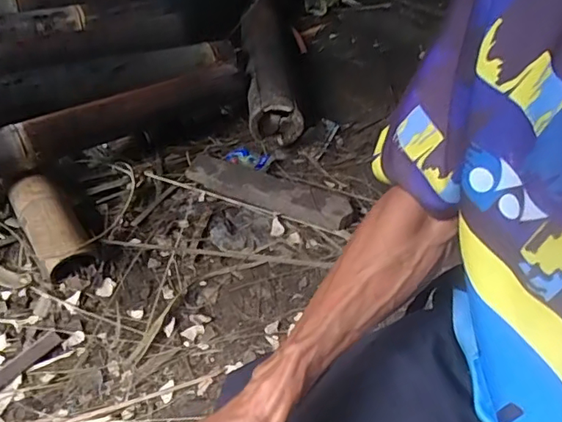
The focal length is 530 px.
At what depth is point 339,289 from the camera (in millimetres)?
397

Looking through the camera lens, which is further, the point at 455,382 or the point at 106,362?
the point at 106,362

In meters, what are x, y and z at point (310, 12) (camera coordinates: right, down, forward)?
(0.074, -0.502, 1.356)

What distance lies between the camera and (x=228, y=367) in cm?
69.8

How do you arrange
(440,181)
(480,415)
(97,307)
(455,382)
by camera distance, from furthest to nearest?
(97,307)
(455,382)
(480,415)
(440,181)

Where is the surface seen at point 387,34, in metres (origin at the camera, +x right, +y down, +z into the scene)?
(0.252, -0.422, 1.292)

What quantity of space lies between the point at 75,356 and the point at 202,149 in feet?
1.486

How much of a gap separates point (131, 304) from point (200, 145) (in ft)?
1.192

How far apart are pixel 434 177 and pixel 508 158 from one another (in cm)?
8.3

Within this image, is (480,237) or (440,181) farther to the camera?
(440,181)

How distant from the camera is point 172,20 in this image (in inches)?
41.73

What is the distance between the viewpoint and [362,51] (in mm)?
1254

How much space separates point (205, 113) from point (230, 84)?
81 millimetres

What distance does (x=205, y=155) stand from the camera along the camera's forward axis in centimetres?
95.4

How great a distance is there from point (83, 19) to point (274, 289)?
0.636 meters

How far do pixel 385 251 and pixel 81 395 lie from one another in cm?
46.6

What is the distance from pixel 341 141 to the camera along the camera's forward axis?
104.3 centimetres

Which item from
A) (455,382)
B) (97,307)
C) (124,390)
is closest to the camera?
(455,382)

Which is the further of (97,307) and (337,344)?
(97,307)

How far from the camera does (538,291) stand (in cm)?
29.0

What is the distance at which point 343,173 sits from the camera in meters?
0.981

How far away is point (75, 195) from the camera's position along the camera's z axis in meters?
0.847

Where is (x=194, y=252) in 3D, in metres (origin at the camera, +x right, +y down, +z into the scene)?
(-0.137, 0.066, 0.821)
